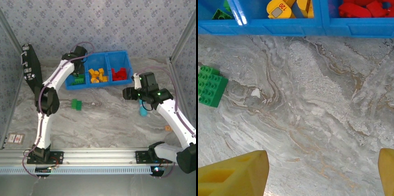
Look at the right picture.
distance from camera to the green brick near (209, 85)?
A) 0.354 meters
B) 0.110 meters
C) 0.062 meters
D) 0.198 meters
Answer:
A
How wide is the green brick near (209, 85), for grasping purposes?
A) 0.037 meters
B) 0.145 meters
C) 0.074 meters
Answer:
A
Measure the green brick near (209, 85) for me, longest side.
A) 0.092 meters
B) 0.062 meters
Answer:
B
